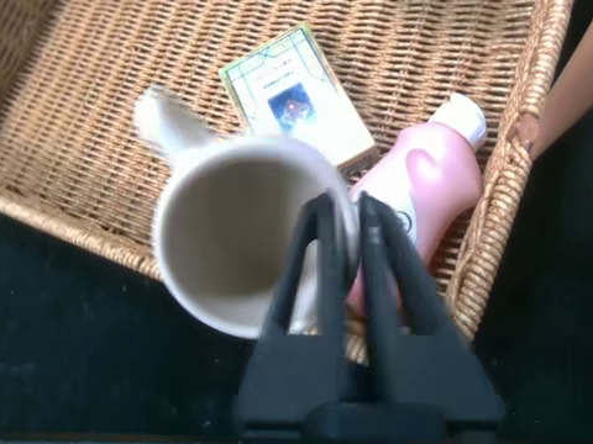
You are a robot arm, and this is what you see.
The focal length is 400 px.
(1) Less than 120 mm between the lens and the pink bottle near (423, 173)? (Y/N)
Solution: N
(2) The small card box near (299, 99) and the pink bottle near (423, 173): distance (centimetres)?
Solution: 8.0 cm
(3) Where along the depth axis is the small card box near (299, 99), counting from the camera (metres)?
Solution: 0.212 m
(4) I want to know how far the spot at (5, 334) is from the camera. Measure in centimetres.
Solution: 27.4 cm
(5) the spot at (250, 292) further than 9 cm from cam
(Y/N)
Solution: Y
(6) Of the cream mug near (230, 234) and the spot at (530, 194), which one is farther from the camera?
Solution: the spot at (530, 194)
